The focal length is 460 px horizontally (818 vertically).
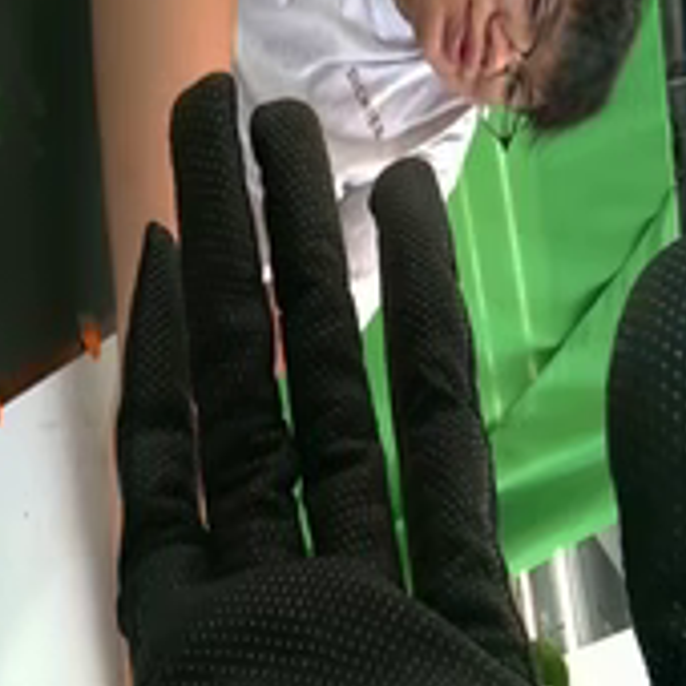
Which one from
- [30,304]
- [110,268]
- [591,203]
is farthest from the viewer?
[591,203]

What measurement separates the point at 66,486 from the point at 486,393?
1.461m

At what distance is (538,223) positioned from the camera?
148.7cm

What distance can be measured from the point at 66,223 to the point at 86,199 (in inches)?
1.10

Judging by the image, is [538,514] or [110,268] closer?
[110,268]

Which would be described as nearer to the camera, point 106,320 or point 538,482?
point 106,320

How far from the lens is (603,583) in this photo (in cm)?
385.9

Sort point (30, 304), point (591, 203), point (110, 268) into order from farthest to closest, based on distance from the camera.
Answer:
point (591, 203), point (110, 268), point (30, 304)

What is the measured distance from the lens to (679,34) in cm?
252.3

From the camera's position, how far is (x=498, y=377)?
1.545 meters

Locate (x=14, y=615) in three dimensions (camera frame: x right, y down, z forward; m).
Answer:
(-0.147, 0.068, 0.192)

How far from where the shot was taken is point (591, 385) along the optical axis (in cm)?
154.0

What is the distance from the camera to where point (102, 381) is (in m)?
0.281

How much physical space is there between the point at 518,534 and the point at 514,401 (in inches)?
10.64

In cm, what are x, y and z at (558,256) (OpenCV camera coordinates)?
(68.7, -15.5, 150.1)

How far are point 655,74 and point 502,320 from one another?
596mm

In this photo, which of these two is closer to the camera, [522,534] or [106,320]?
[106,320]

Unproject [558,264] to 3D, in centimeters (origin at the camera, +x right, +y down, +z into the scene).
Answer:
(68.8, -14.1, 150.3)

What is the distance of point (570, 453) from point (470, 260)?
505 mm

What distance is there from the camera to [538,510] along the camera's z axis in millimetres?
1584

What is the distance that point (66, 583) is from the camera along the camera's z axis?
224 mm

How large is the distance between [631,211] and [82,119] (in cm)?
162.5

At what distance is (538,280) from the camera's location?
1508 mm
